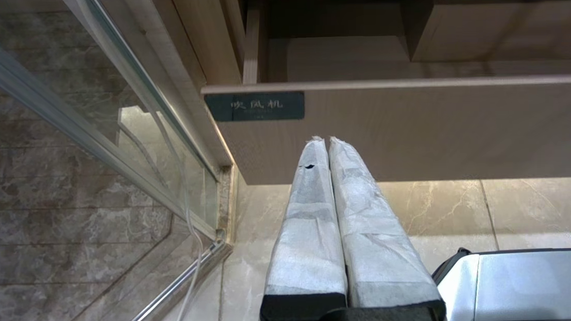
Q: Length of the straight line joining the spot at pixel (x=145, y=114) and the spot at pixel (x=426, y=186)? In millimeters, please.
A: 618 millimeters
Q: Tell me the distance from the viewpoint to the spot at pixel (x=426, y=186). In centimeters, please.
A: That's 75.9 centimeters.
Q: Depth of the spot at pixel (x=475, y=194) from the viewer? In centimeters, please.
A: 75.2 centimeters, roughly.
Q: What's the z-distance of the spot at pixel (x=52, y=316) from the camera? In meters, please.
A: About 0.641 meters.
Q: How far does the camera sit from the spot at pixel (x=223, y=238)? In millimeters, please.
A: Depth: 675 millimeters.
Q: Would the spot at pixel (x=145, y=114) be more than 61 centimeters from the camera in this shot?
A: no
